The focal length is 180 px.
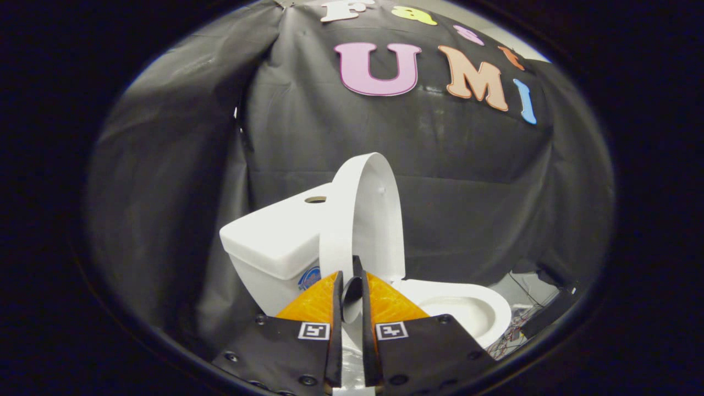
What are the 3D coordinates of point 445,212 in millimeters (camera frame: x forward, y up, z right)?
(639, -32, 348)

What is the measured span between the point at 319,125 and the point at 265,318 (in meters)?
0.602

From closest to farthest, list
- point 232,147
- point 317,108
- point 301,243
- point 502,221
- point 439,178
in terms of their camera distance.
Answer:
point 301,243
point 232,147
point 317,108
point 439,178
point 502,221

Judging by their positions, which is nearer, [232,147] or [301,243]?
[301,243]

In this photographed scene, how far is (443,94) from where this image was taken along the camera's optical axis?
466 mm

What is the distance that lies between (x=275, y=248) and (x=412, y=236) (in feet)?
1.964

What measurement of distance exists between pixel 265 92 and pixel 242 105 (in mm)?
96

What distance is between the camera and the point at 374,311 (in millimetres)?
81

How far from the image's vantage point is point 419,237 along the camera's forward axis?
670mm

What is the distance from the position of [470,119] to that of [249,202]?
869 mm

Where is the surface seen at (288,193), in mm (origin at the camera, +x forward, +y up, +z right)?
(592, 48, -233)

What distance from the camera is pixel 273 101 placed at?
477 mm

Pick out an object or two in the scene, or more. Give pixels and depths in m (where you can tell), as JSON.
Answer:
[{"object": "tank", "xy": [274, 242], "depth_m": 0.166}, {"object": "bowl", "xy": [468, 308], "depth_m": 0.357}, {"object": "lid", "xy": [363, 214]}, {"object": "small blue sticker", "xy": [309, 278], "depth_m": 0.183}, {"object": "dark box", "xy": [549, 313]}, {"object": "black cloth wall", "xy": [468, 192], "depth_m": 0.614}]

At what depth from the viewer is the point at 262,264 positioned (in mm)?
155

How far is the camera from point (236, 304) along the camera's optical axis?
0.301 meters

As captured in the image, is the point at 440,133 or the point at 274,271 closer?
the point at 274,271

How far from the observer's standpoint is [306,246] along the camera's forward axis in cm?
17.7

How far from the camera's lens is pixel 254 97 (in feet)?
1.449
